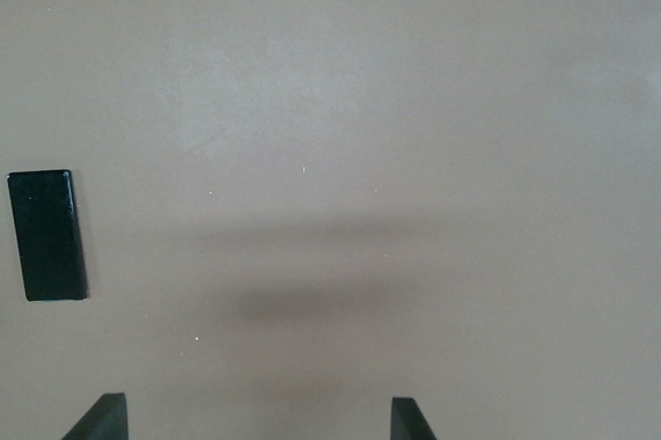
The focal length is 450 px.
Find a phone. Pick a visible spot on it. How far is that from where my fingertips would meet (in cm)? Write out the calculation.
Where the fingertips would meet: pixel (263, 406), depth ~ 16.4 cm
Phone: pixel (42, 195), depth ~ 52.6 cm
Forward = object depth - fingertip depth = 52.6 - 16.4 = 36.2 cm
Right of the fingertips ~ -28.6 cm
Down from the fingertips ~ -11.7 cm
Total distance = sqrt(forward**2 + right**2 + down**2) = sqrt(36.2**2 + (-28.6)**2 + (-11.7)**2) = 47.6 cm
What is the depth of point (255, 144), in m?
0.523
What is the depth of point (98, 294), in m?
0.557
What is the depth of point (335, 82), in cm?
51.2
